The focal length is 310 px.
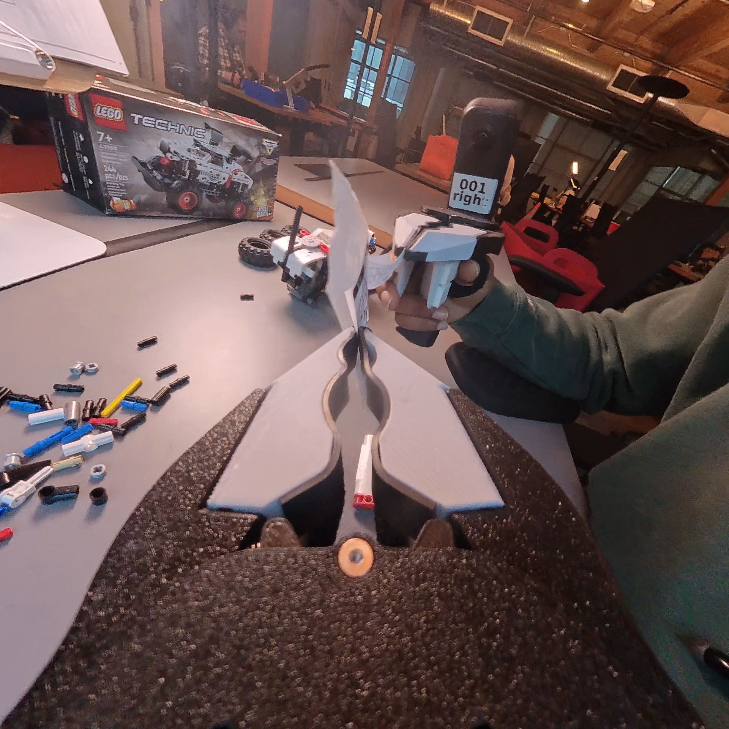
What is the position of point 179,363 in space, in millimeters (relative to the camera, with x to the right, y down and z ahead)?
(-165, -1, 273)

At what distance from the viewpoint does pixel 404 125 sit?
491.0 cm

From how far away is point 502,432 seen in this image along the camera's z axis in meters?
0.08

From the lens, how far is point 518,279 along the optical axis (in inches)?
37.89

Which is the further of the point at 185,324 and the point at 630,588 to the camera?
the point at 185,324

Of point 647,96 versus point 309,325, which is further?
point 647,96

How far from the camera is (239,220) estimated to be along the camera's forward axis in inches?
21.80

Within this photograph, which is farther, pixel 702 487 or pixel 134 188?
pixel 134 188

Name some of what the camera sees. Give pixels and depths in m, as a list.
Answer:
- truck (303, 256): 0.352 m

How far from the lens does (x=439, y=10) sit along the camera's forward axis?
179.91 inches

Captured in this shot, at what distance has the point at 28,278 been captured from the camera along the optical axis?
11.20 inches

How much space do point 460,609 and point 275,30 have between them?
5.02m

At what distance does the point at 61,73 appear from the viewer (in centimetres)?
27.9

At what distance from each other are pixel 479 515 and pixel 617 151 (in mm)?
5367

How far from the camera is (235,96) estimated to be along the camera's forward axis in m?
2.44

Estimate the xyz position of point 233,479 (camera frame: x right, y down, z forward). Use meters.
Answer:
(-0.030, 0.026, 0.069)

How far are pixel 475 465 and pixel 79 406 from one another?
0.26 m

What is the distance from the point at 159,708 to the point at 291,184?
0.84m
